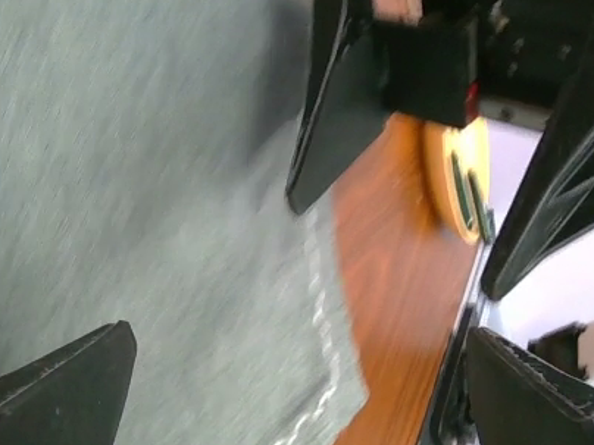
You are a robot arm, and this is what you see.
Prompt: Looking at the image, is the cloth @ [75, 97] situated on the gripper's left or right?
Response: left

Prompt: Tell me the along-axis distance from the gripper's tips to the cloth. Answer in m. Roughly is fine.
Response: 0.08 meters

